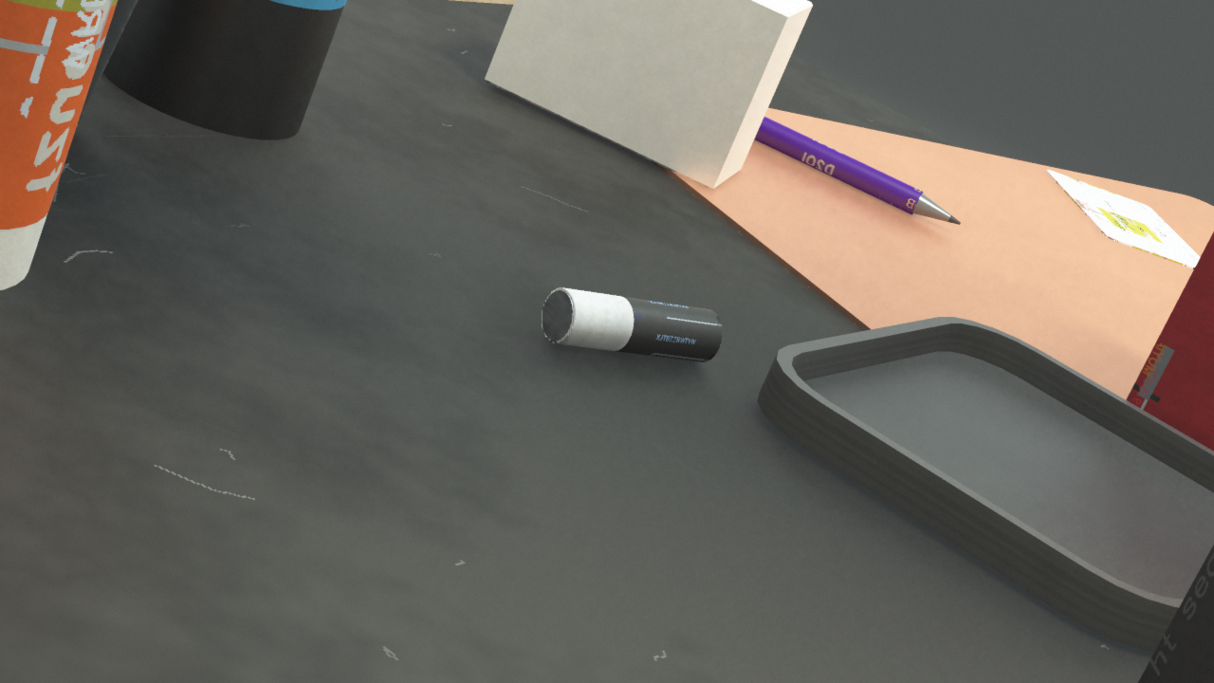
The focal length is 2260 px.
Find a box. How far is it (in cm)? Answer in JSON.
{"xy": [654, 72], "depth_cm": 75.5}
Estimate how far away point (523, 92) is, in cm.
77.0
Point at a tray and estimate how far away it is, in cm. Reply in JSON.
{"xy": [1013, 458], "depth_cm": 61.7}
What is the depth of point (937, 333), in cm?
67.3
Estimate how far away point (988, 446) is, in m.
0.619
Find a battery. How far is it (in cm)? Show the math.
Location: (631, 325)
Endpoints: (628, 351), (635, 299)
Span in pixels = sqrt((635 - 628)^2 + (351 - 299)^2) = 52 px
Physical span: about 1.4 cm
Distance from the camera = focal length * physical span / span in pixels = 2260 * 1.4 / 52 = 60.8 cm
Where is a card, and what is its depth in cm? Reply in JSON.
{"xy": [1128, 221], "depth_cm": 97.5}
